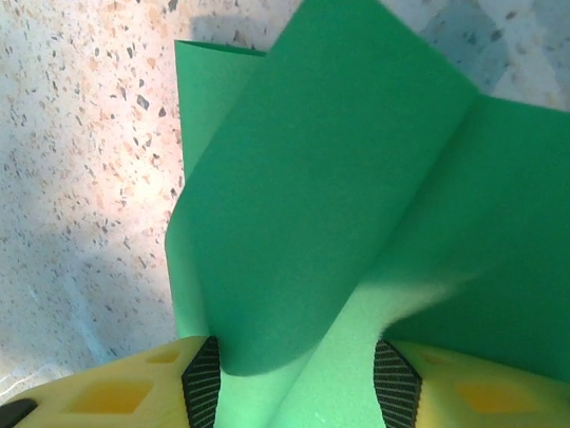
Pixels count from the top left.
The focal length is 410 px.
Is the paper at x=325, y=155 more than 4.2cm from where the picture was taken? Yes.
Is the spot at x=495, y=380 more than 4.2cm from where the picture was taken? Yes.
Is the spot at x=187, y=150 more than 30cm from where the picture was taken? No.
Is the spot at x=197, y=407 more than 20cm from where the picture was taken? No.
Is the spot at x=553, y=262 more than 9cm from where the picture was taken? No.
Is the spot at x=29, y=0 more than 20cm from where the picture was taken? No.
